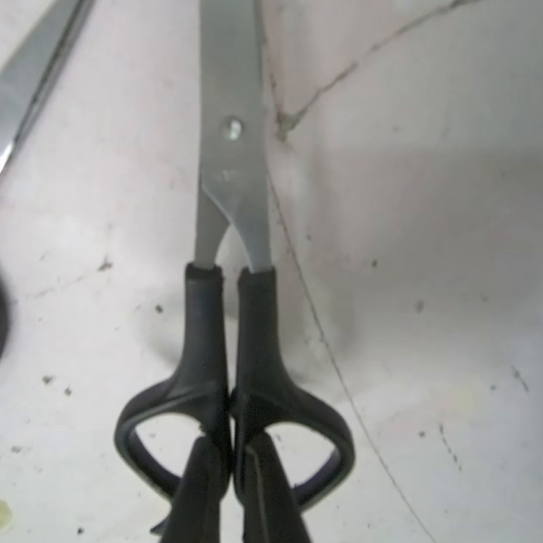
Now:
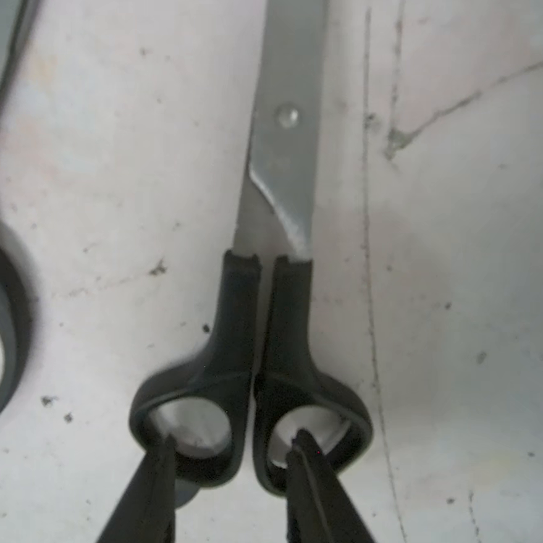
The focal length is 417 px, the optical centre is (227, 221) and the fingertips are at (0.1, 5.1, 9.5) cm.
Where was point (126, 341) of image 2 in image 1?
[96, 326]
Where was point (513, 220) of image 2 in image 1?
[419, 177]
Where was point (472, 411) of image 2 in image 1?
[423, 354]
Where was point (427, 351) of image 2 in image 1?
[365, 307]
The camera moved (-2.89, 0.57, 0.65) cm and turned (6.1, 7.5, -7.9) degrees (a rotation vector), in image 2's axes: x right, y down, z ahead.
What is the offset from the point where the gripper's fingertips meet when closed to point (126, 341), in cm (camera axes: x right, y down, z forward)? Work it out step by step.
In image 1: (96, 326)
Lens distortion: small
Without the rotation = (96, 326) rotated by (-6.1, -7.5, 7.9) degrees = (10, 357)
Disparity in x = 10 - 126 = -116 px
Pixels from centre = 10 - 227 = -217 px
Depth = (focal length · move right - pixels from centre · move ahead) / disparity = (417 · (-2.89) - (-217) · 0.65) / (-116) = (-1205.13 - (-141.05)) / (-116) = -1064.08 / (-116) = 9.2 cm
Right of the camera ≈ -2.2 cm
Down from the camera ≈ 2.5 cm
Offset = (right, down, depth) - fingertips = (-2.2, 2.5, 9.2) - (0.1, 5.1, 9.5) = (-2.3, -2.6, -0.3) cm
Between the fingers? no
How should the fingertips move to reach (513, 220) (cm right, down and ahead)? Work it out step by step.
In image 1: (419, 177)
Lens distortion: small
Without the rotation = (419, 177) rotated by (-6.1, -7.5, 7.9) degrees = (357, 244)
Disparity in x = 357 - 513 = -156 px
Pixels from centre = 357 - 227 = 130 px
Depth = (focal length · move right - pixels from centre · move ahead) / disparity = (417 · (-2.89) - 130 · 0.65) / (-156) = (-1205.13 - 84.5) / (-156) = -1289.63 / (-156) = 8.3 cm
Right of the camera = (x - centre x) · depth / focal length = (513 - 227) · 8.3 / 417 = 5.7 cm
Down from the camera = (y - centre y) · depth / focal length = (220 - 221) · 8.3 / 417 = 0.0 cm
Offset = (right, down, depth) - fingertips = (5.7, 0.0, 8.3) - (0.1, 5.1, 9.5) = (5.6, -5.1, -1.2) cm
Between the fingers? no
